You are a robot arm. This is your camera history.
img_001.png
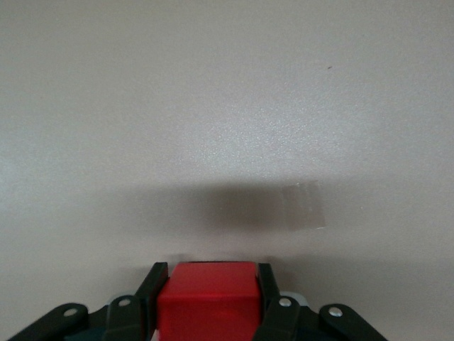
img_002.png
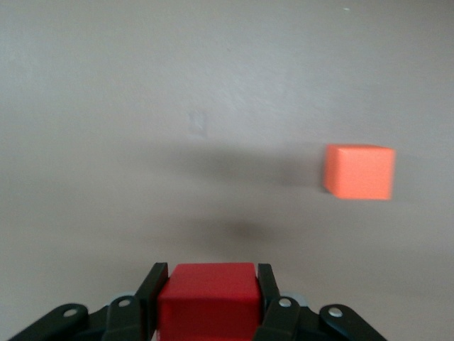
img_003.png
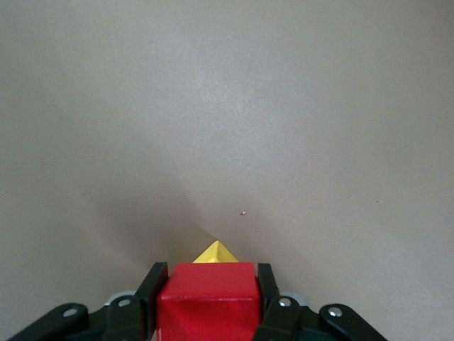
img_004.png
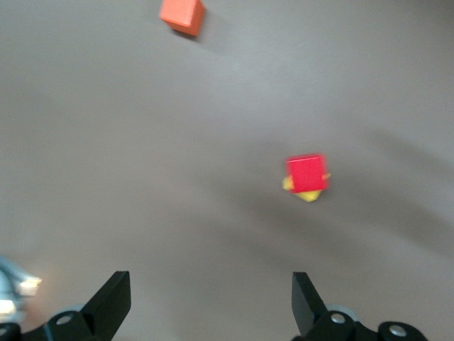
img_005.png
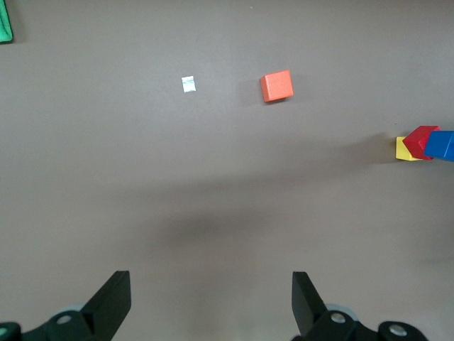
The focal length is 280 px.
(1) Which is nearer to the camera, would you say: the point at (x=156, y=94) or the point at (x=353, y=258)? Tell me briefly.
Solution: I'd say the point at (x=156, y=94).
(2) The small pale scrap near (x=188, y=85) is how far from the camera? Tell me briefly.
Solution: It's about 56.5 centimetres away.
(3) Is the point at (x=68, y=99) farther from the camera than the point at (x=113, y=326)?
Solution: yes
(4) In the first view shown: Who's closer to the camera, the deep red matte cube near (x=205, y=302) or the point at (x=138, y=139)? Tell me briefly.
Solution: The deep red matte cube near (x=205, y=302), by the look of it.
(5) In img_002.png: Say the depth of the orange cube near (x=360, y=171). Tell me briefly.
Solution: Maybe 26.1 centimetres.
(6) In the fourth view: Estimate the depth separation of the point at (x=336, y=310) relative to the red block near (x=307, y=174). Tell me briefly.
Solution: Estimated 12.7 centimetres.
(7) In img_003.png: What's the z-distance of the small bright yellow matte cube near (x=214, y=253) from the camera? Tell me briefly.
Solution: 21.2 centimetres or so.
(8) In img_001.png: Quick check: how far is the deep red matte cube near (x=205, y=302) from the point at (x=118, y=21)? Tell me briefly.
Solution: Roughly 18.1 centimetres.
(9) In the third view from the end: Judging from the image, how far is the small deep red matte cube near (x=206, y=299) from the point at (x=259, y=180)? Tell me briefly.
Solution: My estimate is 12.4 centimetres.
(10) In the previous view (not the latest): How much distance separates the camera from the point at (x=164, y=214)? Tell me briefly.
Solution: About 54.0 centimetres.
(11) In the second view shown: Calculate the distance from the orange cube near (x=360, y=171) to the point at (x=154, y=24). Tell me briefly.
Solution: About 26.4 centimetres, straight-line.
